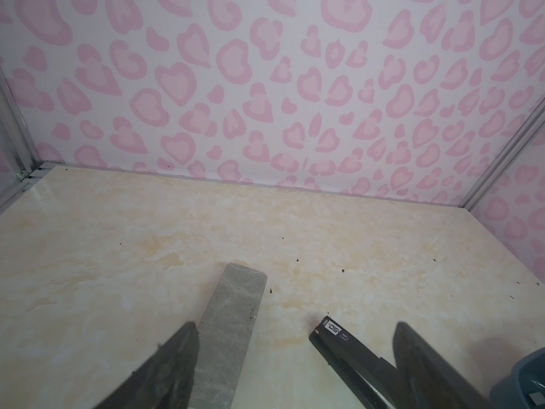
**Which sideways direction is away from the grey block at column 230, row 329 for the gripper, left or right?**
right

**When the stapler at column 346, row 350 is moved to the grey block at column 230, row 329, does it go right or left in the photo?**
left

**Assess: does a 3 inches forward motion of the gripper take the fingertips past the grey block at column 230, row 329?**
no

